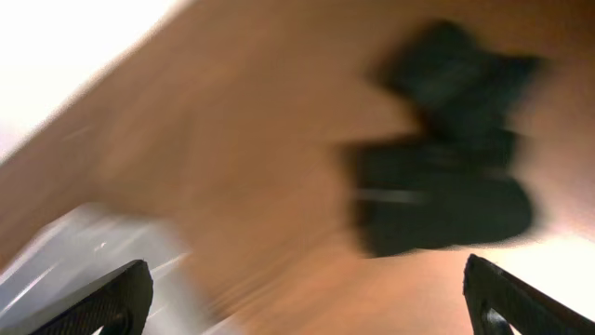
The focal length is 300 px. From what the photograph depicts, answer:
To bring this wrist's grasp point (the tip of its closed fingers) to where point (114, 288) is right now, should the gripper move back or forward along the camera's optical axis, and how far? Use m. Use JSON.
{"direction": "back", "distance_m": 0.019}

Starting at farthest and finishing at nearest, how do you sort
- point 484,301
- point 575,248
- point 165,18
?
point 165,18 → point 575,248 → point 484,301

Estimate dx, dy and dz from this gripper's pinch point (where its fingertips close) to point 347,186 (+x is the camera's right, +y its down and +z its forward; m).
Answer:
(0.068, -0.009, 0.296)

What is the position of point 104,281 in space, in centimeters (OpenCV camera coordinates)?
(-4.8, 2.9, 7.6)

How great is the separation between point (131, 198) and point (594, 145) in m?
0.602

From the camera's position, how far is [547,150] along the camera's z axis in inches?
13.94

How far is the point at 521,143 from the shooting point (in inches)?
14.15

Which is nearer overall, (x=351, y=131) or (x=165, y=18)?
(x=351, y=131)

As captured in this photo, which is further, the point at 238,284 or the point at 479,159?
the point at 238,284

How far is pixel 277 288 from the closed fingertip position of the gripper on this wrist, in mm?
325

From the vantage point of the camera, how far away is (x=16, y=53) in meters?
0.390

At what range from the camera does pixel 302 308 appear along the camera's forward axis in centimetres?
38.5

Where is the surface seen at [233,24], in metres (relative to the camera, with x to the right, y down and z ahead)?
(-0.090, -0.210, 0.445)

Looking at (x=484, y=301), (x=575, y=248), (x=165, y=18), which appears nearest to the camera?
(x=484, y=301)

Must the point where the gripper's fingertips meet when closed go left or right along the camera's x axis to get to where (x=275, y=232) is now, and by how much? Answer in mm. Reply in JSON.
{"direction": "left", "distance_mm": 25}

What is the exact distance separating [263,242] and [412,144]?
231mm

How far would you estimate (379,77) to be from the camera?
1.306ft

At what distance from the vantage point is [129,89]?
0.466 m

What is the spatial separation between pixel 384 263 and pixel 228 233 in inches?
8.20

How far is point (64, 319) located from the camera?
6.1cm

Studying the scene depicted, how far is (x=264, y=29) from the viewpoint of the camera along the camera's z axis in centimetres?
43.5

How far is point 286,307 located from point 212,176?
202 mm

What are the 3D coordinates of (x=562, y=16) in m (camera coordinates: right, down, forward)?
(0.327, -0.183, 0.366)

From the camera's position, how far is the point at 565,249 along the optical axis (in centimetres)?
34.1

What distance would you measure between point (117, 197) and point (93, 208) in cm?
4.5

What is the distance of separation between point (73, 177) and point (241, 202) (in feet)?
0.917

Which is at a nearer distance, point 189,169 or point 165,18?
point 189,169
